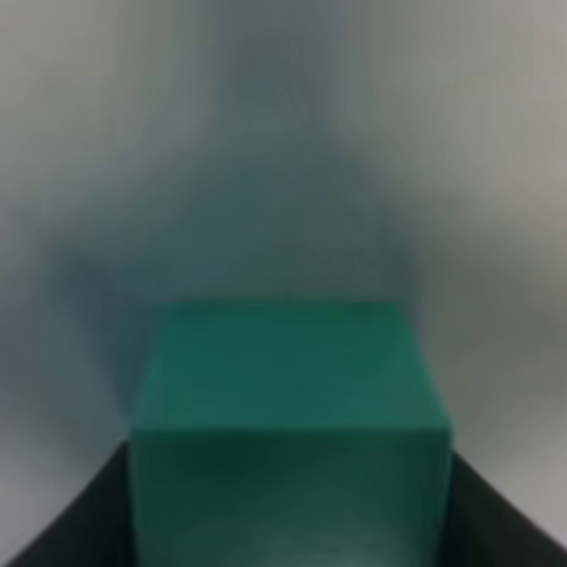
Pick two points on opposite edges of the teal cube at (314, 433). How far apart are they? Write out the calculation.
Actual size ≈ 4.2 cm
Edges: (131, 433), (450, 433)
Size in pixels = 450 − 131 = 319 px
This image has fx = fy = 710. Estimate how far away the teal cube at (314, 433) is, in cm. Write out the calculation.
Distance from the camera = focal length × actual size / size in pixels = 710 × 4.2 / 319 = 9.3 cm
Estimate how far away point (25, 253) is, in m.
0.123
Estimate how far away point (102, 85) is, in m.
0.113
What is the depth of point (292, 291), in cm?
12.7
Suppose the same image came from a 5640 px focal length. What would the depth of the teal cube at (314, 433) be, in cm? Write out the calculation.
Distance from the camera = focal length × actual size / size in pixels = 5640 × 4.2 / 319 = 74.3 cm
